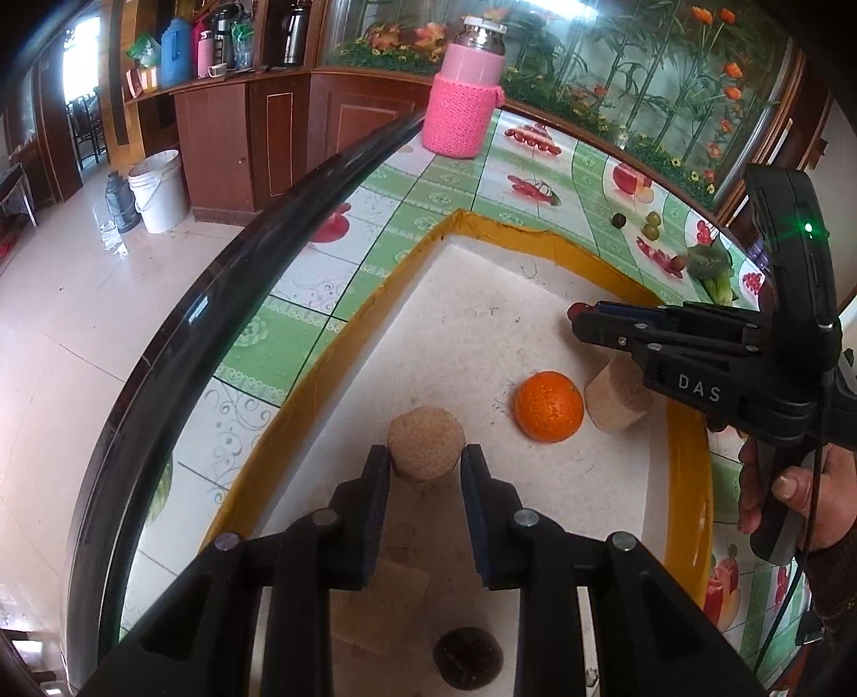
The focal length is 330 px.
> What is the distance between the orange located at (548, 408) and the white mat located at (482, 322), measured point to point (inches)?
Close to 3 inches.
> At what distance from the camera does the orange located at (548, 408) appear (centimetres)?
The depth is 14 centimetres.
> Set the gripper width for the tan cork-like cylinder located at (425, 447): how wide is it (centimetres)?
3 centimetres wide.
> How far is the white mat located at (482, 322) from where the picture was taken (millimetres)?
The white mat located at (482, 322) sits about 194 millimetres away.
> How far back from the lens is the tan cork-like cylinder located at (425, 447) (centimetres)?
Looks like 12 centimetres.
